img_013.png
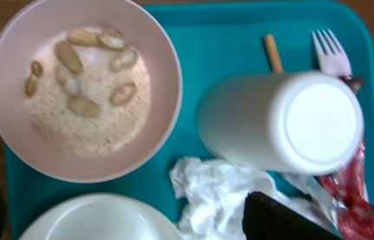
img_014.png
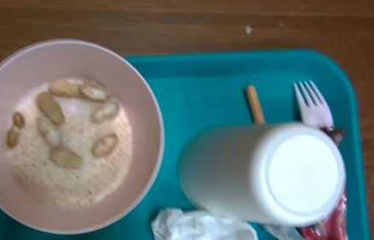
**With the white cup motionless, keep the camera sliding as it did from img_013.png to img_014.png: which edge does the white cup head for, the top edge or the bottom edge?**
the bottom edge

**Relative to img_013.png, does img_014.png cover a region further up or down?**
up

